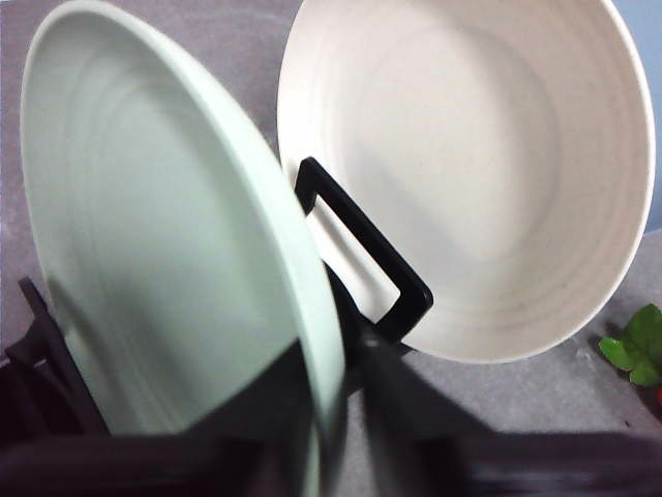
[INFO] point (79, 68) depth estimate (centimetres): 15.6
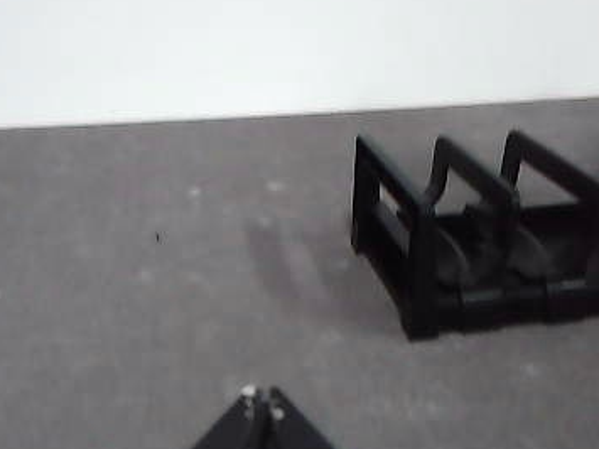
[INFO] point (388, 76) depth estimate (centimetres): 80.7
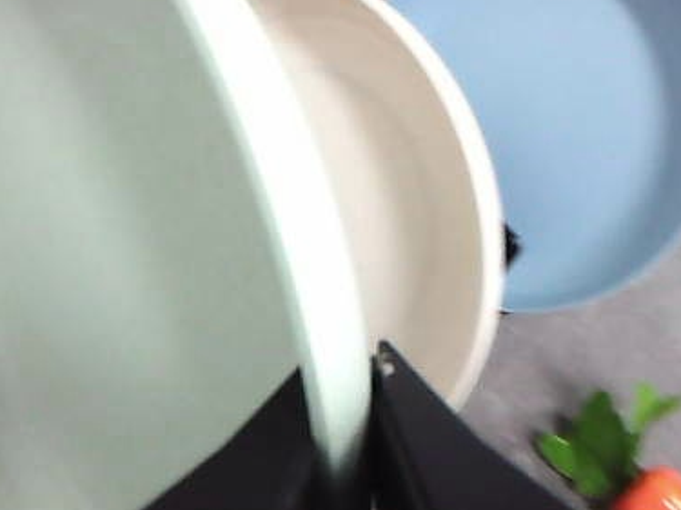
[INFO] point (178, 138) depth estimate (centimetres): 15.6
